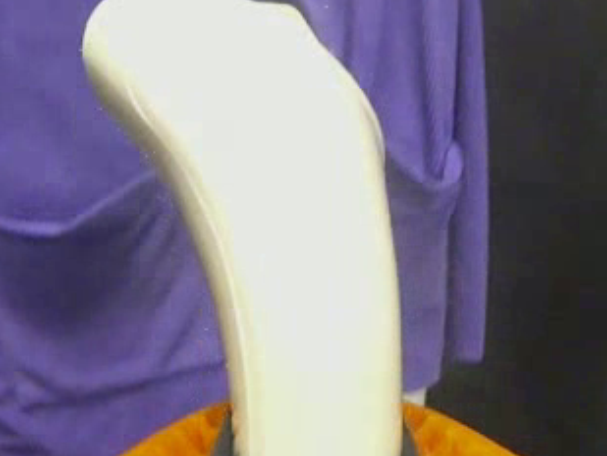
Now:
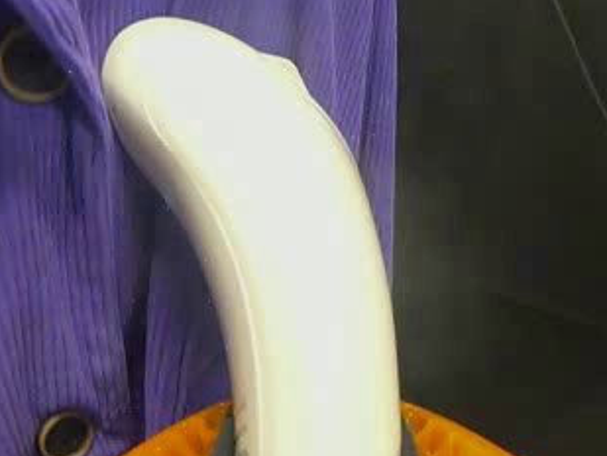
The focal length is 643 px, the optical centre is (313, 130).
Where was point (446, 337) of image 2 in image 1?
[578, 223]
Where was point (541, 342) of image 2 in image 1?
out of view
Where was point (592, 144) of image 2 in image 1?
out of view
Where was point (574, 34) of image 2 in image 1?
out of view
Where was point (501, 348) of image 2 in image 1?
out of view
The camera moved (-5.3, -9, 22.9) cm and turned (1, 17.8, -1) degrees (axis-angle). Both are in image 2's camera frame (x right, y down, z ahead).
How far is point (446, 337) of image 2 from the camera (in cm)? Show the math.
Same point in image 1: (578, 223)
Lens distortion: too large to triangulate
Estimated depth ≈ 64.6 cm
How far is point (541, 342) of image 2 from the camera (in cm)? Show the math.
Same point in image 1: out of view, so can't triangulate
Estimated depth ≈ 58.4 cm
